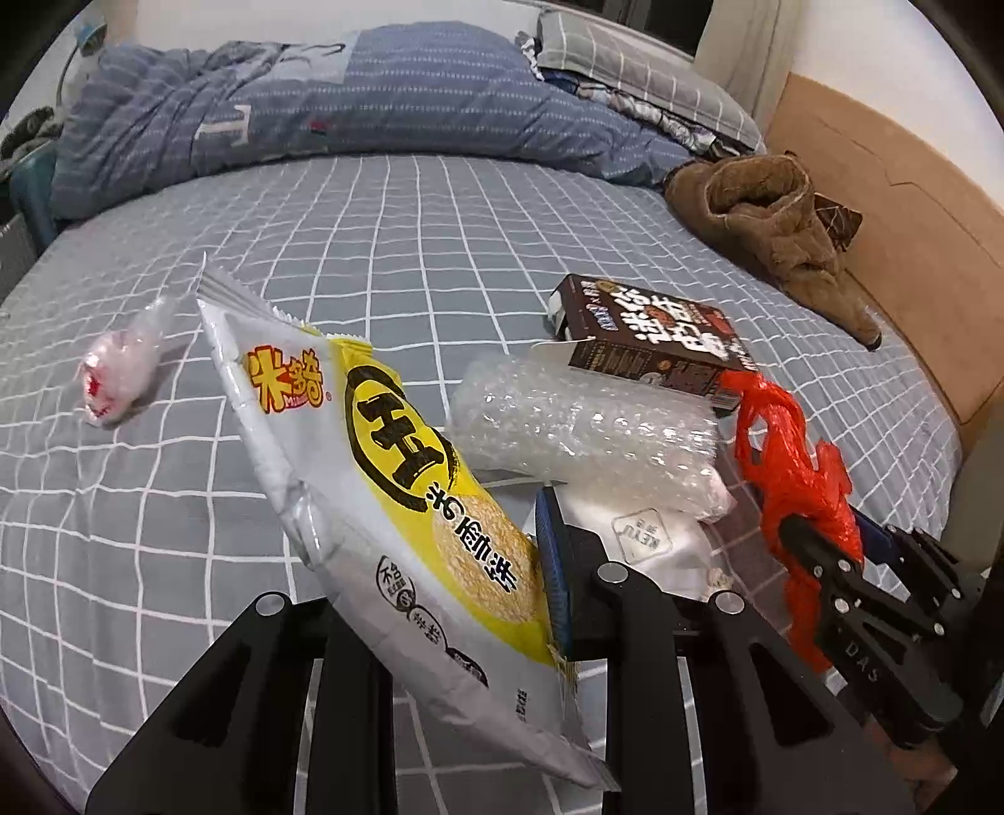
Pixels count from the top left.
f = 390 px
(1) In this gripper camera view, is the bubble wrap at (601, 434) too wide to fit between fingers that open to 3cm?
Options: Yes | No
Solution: Yes
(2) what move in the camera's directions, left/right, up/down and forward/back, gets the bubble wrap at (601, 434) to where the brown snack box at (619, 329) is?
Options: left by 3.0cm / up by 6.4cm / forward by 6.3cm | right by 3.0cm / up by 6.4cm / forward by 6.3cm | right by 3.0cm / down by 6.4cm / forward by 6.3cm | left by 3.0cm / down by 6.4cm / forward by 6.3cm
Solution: right by 3.0cm / up by 6.4cm / forward by 6.3cm
